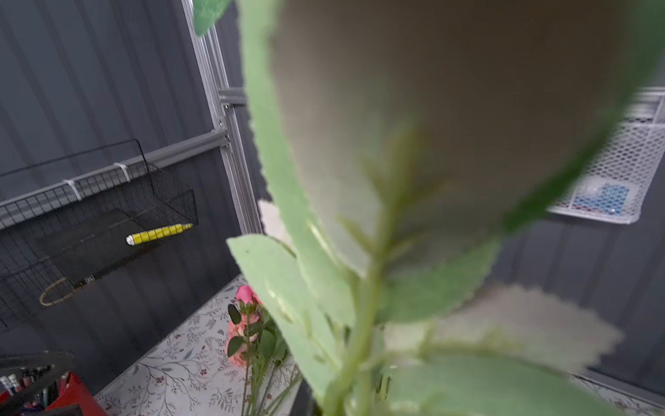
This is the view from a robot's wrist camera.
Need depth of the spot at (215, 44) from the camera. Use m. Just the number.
0.719
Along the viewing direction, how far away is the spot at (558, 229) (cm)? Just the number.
49.5
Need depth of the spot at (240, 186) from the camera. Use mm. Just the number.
876
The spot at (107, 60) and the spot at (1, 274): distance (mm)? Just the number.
396
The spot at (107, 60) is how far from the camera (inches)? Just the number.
22.6
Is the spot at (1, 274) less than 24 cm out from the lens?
No
